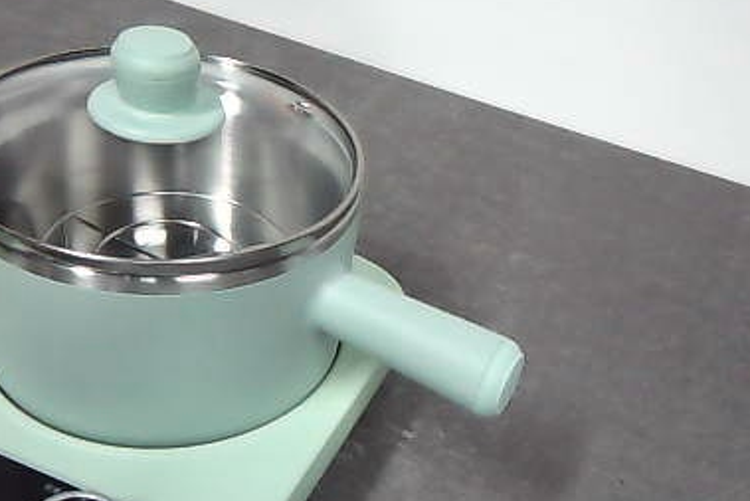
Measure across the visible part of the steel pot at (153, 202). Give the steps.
Physical size ≈ 15.5 cm
Opposite edges: (209, 59), (245, 429)
Apparent size = √((245 − 209)² + (429 − 59)²) = 372 px
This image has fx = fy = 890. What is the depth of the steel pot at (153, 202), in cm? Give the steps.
Distance from the camera = focal length × physical size ÷ apparent size = 890 × 15.5 ÷ 372 = 37.1 cm
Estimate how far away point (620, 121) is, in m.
0.724
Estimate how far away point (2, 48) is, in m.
0.674
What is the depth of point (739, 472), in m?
0.473
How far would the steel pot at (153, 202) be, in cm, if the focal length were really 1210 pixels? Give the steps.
Distance from the camera = focal length × physical size ÷ apparent size = 1210 × 15.5 ÷ 372 = 50.4 cm
